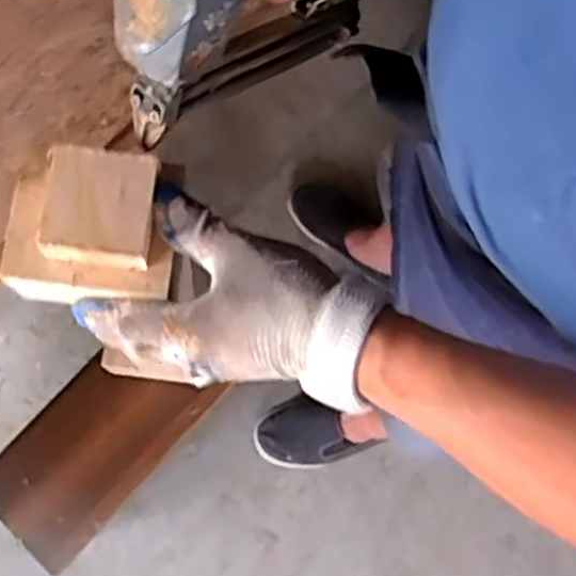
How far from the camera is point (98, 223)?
42.5 cm

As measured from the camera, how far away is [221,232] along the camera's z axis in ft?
1.442

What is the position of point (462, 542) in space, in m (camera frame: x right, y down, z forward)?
(0.281, 0.409, 1.334)

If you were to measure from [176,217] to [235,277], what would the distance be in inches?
2.13

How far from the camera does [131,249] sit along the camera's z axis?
0.429m

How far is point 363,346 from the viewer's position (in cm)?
40.7

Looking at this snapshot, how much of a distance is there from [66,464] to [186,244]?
70.2cm

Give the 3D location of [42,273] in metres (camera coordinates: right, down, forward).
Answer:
(-0.148, -0.009, 0.451)

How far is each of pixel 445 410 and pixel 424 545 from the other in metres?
1.017

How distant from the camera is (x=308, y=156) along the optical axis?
1.345 meters

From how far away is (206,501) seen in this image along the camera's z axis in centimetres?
129.0

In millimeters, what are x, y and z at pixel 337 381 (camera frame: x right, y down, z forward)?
(25, 48, 422)

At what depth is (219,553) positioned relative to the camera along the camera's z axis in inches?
50.50

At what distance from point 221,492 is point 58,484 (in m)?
0.324

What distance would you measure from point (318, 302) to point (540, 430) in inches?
4.91

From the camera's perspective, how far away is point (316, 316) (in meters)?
0.417

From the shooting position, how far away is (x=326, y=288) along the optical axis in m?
0.425
